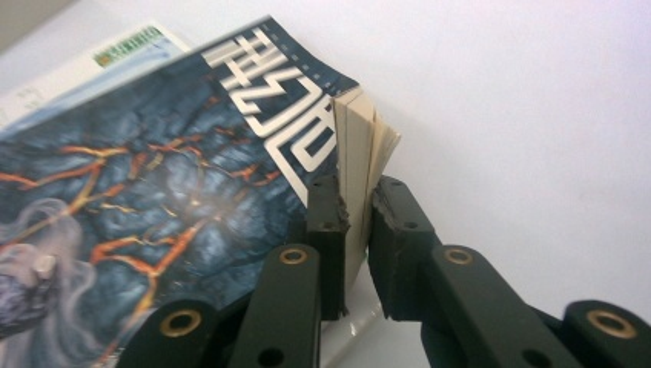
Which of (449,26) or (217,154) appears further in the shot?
(449,26)

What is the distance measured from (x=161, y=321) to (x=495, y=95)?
8.09 inches

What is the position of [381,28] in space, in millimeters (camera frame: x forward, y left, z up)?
(241, -41, 113)

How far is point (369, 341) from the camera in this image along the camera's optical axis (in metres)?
0.14

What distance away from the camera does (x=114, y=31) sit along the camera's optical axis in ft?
0.90

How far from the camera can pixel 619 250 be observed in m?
0.14

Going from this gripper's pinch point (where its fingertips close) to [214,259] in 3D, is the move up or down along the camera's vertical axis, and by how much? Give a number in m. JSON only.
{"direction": "down", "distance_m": 0.026}

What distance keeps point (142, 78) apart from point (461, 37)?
0.21 m

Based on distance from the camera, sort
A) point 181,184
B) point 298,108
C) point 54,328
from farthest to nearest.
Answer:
point 298,108
point 181,184
point 54,328

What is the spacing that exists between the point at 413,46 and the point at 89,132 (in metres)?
0.20

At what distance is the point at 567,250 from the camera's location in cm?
14.6

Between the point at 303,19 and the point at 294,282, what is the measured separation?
24.4 cm

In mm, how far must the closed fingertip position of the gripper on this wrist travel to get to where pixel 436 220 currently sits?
66

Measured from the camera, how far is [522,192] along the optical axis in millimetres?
163

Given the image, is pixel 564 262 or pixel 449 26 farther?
pixel 449 26

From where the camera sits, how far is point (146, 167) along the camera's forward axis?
0.545 ft

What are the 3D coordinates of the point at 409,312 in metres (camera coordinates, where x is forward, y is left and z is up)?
(0.077, -0.019, -0.030)

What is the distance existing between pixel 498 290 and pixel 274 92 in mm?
160

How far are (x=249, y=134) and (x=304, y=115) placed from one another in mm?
31

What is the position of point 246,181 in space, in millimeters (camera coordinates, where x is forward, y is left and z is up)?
(159, 37, 1)

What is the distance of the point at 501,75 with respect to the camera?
205 mm

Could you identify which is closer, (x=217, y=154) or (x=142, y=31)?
(x=217, y=154)

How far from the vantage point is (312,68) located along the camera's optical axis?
0.654ft

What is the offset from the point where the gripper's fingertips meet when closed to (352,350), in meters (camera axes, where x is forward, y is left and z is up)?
(0.022, -0.002, -0.061)

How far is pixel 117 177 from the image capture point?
164 millimetres

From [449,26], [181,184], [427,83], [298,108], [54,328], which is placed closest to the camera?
[54,328]

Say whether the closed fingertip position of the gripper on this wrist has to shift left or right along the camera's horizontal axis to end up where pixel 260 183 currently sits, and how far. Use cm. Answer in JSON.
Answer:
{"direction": "left", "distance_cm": 3.9}
